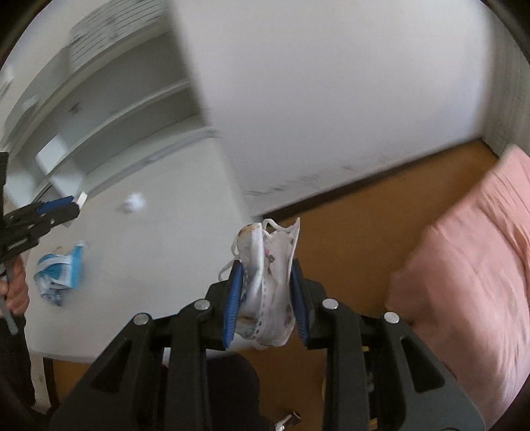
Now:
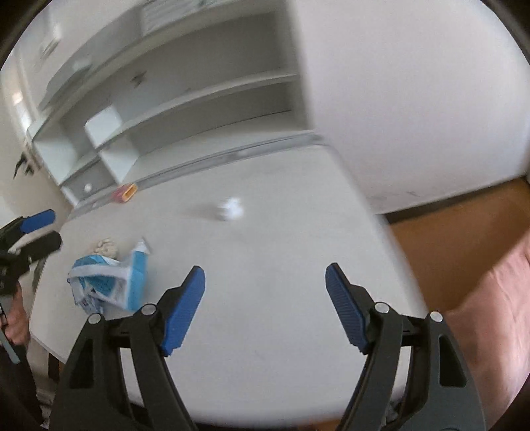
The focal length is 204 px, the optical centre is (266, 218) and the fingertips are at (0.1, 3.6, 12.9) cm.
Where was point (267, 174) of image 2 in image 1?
[166, 171]
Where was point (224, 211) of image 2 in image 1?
[128, 204]
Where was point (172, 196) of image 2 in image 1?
[102, 203]
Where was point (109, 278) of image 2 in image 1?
[57, 267]
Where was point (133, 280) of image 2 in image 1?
[73, 265]
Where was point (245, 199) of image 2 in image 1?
[147, 193]
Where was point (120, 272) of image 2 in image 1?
[64, 261]
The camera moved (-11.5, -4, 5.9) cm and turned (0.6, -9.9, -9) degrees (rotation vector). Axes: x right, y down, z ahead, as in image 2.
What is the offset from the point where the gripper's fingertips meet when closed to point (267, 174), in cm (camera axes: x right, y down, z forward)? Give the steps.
In image 1: (166, 171)
Lens distortion: too large to triangulate
Depth by eye ≈ 31.3 cm
Right of the camera ≈ 0.2 cm
Down from the camera ≈ -6.9 cm
Offset = (right, down, depth) - fingertips = (0.2, -6.9, 31.3) - (0.1, 3.6, 12.9) = (0.1, -10.5, 18.4) cm
Is that point where the fingertips would close? no
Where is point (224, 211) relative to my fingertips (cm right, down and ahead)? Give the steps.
In image 1: (128, 204)
Lens distortion: too large to triangulate
Depth by eye ≈ 25.9 cm
Right of the camera = (x - centre x) × depth / focal length = (224 - 266) × 25.9 / 204 = -5.3 cm
Down from the camera = (y - centre y) × depth / focal length = (211 - 218) × 25.9 / 204 = -0.9 cm
Offset = (right, down, depth) - fingertips = (-5.3, -0.9, 25.9) - (0.1, 3.6, 12.9) = (-5.4, -4.5, 13.0) cm
Is that point where the fingertips would close? no
